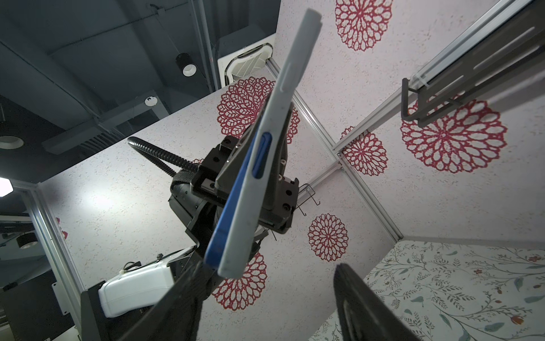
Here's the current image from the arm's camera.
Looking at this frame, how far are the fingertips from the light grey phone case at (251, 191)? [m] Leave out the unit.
0.041
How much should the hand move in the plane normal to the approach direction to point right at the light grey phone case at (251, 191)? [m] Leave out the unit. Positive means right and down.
(-0.008, -0.039)
